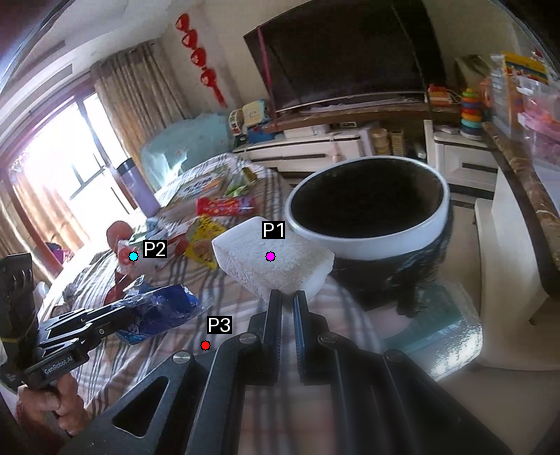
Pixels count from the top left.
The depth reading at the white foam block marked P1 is 14.2 cm.
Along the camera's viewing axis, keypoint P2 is 27.6 cm out.
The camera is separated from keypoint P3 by 18.2 cm.
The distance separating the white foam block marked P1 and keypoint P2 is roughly 26.1 cm.
